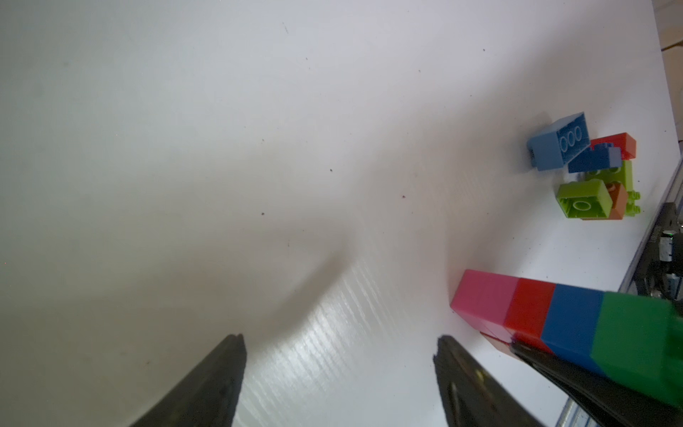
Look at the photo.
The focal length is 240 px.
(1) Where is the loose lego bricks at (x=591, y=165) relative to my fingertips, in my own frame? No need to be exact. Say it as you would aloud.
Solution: Right by twenty-six centimetres, up by two centimetres, forward by eighteen centimetres.
